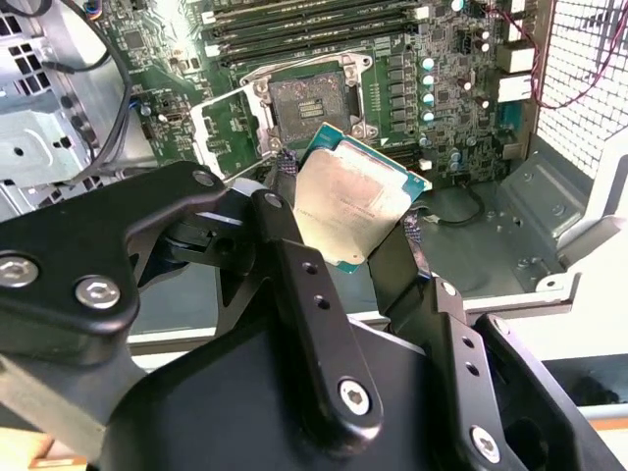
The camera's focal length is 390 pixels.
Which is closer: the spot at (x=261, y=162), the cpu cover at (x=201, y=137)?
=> cpu cover at (x=201, y=137)
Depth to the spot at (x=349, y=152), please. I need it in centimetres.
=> 13.5
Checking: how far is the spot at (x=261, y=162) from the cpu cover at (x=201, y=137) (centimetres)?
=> 7.5
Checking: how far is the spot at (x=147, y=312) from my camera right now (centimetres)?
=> 27.6
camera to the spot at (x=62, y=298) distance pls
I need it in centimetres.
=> 5.7
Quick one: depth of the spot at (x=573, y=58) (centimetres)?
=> 22.8
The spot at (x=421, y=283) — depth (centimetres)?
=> 12.8
